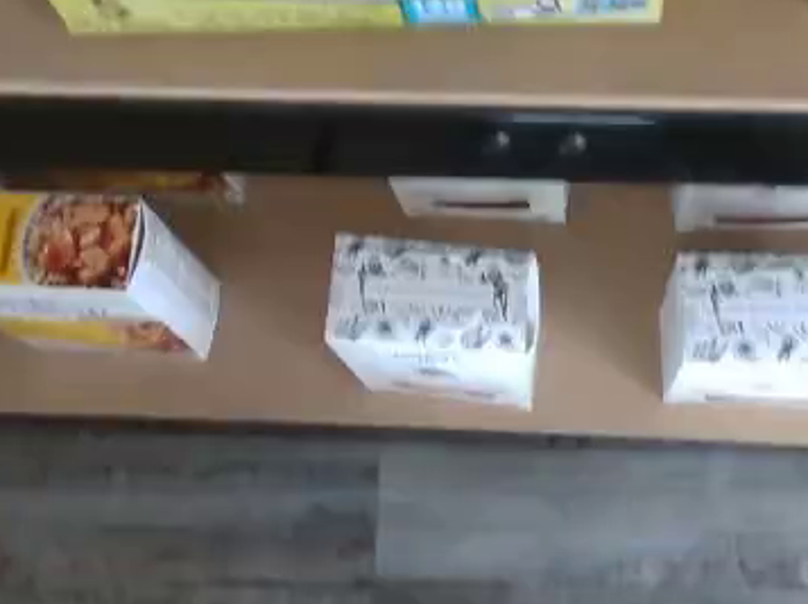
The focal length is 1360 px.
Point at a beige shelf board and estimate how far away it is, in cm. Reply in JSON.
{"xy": [272, 372], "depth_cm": 99.6}
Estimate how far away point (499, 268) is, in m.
0.814
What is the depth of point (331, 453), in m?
1.045
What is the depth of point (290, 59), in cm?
35.6
